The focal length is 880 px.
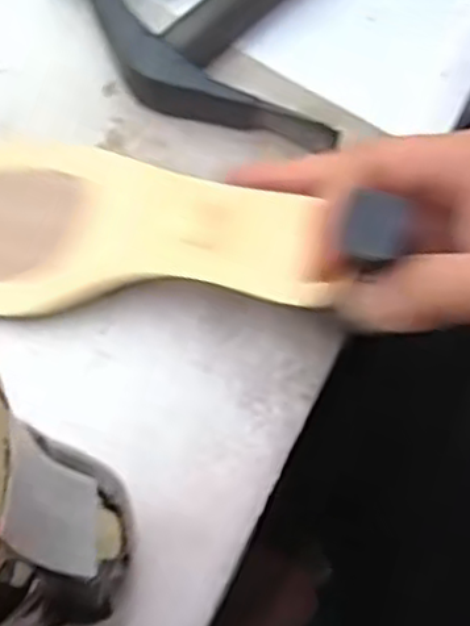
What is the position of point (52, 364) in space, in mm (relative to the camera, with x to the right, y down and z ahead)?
(-76, 22, 366)

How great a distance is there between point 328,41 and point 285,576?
0.309 m

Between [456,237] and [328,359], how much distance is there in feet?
0.293

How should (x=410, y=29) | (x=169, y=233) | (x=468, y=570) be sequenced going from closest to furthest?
(x=169, y=233), (x=410, y=29), (x=468, y=570)

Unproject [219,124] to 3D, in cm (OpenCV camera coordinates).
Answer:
(-0.8, -9.0, 41.6)

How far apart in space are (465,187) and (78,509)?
0.169 meters

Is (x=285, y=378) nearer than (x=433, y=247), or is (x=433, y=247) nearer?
(x=433, y=247)

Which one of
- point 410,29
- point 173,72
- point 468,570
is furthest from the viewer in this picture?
point 468,570

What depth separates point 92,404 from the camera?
35.9cm

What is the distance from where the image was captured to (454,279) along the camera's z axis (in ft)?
0.968

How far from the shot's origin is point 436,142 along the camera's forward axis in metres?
0.314

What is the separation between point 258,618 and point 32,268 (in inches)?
10.58

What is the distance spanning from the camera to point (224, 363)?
14.54 inches

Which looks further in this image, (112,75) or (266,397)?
(112,75)

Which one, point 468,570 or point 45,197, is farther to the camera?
point 468,570

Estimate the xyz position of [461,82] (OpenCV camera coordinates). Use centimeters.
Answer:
(11.3, -11.6, 43.5)

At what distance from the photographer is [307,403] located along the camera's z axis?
0.365 m

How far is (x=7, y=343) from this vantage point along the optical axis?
1.208ft

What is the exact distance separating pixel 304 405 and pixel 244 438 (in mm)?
29

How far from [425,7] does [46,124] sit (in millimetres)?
207

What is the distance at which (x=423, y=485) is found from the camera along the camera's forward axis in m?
0.537

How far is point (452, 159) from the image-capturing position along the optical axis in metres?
0.309

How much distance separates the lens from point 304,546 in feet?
1.759
